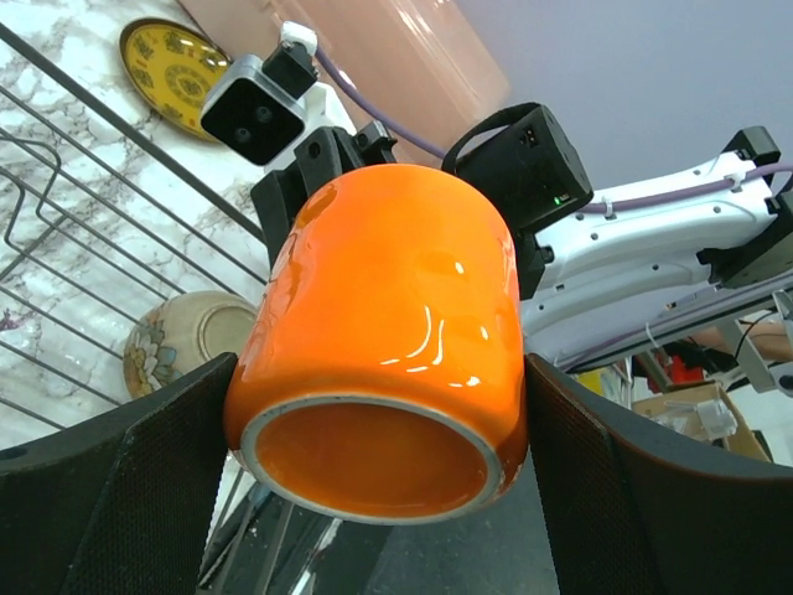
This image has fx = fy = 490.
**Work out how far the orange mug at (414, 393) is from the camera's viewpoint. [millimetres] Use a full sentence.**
The estimated depth of the orange mug at (414, 393) from the camera is 107 mm.

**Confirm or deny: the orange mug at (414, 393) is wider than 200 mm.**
Nope

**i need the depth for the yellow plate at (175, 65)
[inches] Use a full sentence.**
Measured from the camera, the yellow plate at (175, 65) is 20.5 in away.

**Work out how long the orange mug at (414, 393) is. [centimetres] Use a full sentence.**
The object referred to as the orange mug at (414, 393) is roughly 11.0 cm long.

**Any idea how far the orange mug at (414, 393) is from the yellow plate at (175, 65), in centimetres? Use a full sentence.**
Measured in 3D, the distance from the orange mug at (414, 393) to the yellow plate at (175, 65) is 55.5 cm.

